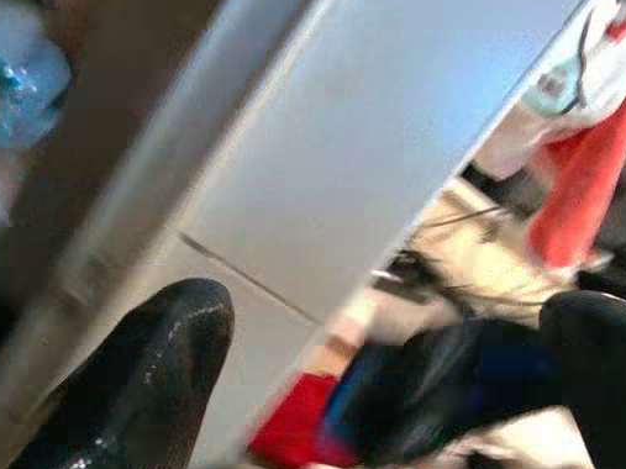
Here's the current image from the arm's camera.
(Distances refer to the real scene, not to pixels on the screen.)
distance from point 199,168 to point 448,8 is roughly 18.7 centimetres
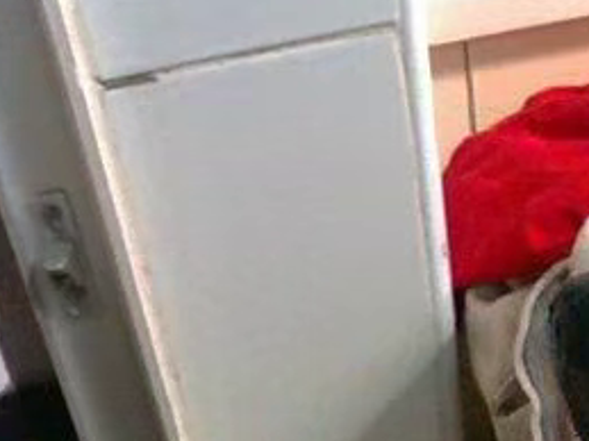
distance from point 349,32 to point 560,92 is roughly 23.0 centimetres
